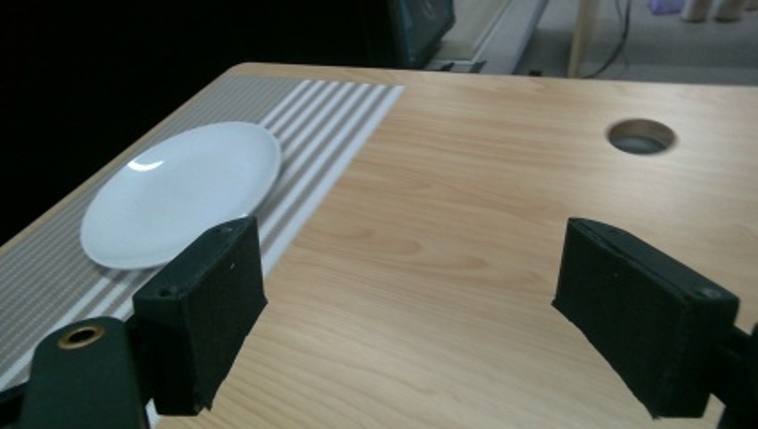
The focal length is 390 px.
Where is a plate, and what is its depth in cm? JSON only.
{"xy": [179, 192], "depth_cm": 40.0}
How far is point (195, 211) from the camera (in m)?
0.374
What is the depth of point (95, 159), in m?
0.949
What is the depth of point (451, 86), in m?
0.434
